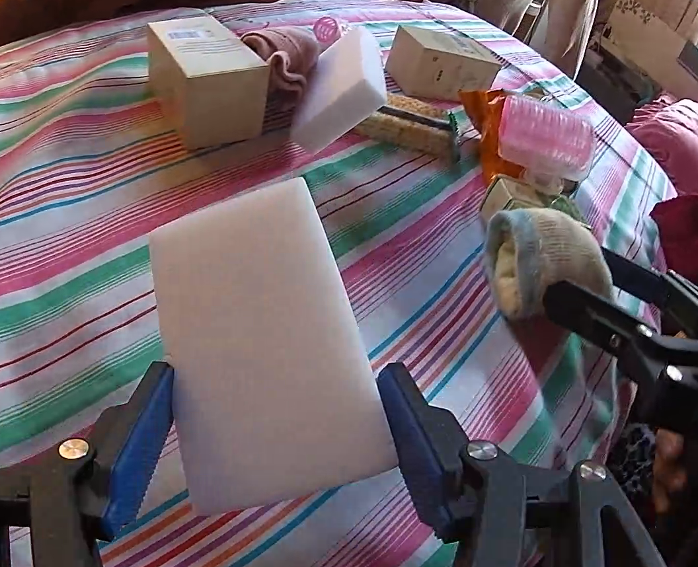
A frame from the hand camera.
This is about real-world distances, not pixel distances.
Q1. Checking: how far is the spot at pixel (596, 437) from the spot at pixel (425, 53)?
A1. Roughly 31.0 cm.

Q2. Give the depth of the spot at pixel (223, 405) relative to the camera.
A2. Roughly 10.3 cm.

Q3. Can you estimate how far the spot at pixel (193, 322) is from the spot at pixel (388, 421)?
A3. Roughly 6.3 cm.

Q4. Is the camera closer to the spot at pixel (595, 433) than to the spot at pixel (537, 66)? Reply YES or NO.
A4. YES.

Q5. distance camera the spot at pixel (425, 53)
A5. Roughly 30.2 cm.

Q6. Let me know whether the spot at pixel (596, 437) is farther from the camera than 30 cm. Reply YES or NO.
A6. NO.

